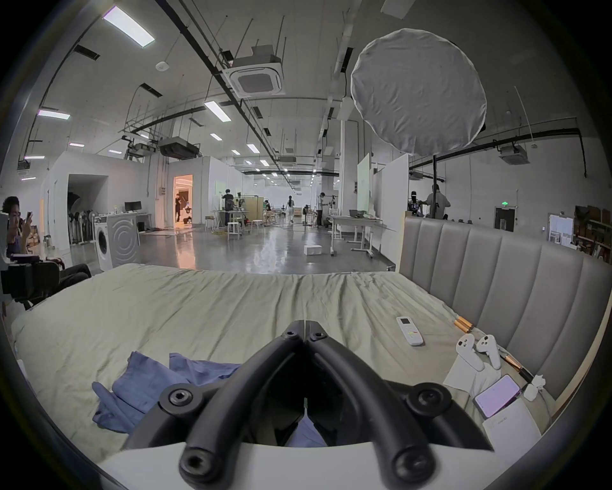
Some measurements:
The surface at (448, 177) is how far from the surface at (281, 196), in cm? 823.6 cm
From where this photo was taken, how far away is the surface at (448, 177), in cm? 678.8 cm
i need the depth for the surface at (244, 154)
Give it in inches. 287.4 in
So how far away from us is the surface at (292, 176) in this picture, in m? 7.261 m
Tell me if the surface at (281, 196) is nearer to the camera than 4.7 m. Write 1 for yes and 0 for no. 0
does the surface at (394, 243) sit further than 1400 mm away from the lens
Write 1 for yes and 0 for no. 1
